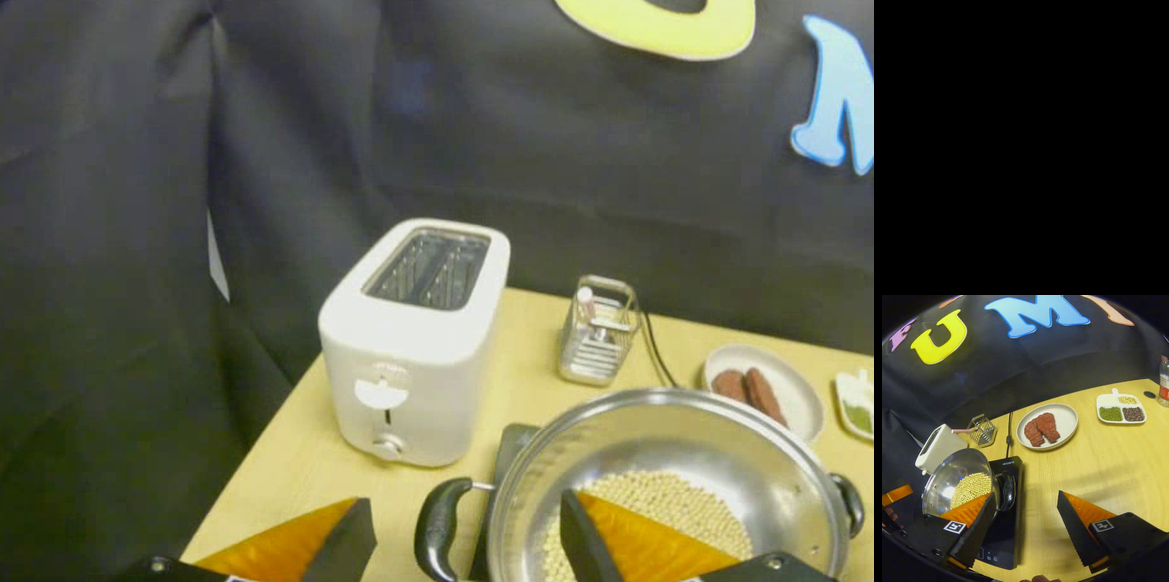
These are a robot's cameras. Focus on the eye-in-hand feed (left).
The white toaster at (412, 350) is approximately 5 inches in width.
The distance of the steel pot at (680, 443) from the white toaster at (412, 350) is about 9 inches.
